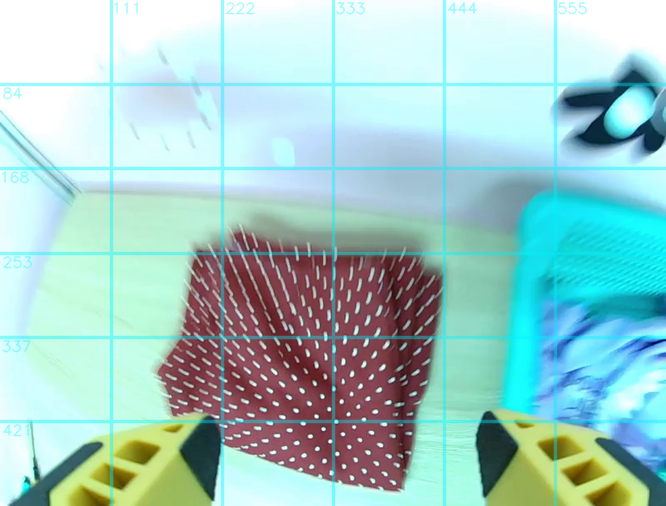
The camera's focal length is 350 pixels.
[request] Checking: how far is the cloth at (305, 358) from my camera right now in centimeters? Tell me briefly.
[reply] The scene depth at the cloth at (305, 358) is 28 centimetres.
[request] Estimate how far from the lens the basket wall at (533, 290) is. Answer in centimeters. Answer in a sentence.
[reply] The image puts the basket wall at (533, 290) at a depth of 20 centimetres.
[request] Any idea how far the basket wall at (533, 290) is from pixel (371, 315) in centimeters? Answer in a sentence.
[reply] Taking depth into account, the basket wall at (533, 290) and pixel (371, 315) are 13 centimetres apart.
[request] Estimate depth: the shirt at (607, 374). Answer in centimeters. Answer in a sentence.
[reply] Measured from the camera, the shirt at (607, 374) is 23 centimetres away.
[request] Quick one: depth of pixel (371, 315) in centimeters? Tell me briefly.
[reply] The camera is separated from pixel (371, 315) by 27 centimetres.
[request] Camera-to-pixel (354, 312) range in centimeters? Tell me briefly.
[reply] The camera sees pixel (354, 312) at a depth of 28 centimetres.
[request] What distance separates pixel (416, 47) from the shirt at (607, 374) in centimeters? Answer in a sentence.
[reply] The distance of pixel (416, 47) from the shirt at (607, 374) is about 31 centimetres.
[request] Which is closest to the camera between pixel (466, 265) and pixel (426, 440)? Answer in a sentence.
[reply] Of pixel (466, 265) and pixel (426, 440), the shallower in depth is pixel (426, 440).
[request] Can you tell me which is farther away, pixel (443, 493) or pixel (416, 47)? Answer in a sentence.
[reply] Measured from the camera, the farther of pixel (443, 493) and pixel (416, 47) is pixel (443, 493).
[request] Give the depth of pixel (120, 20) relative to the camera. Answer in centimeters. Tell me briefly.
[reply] From the lens, pixel (120, 20) is about 18 centimetres away.
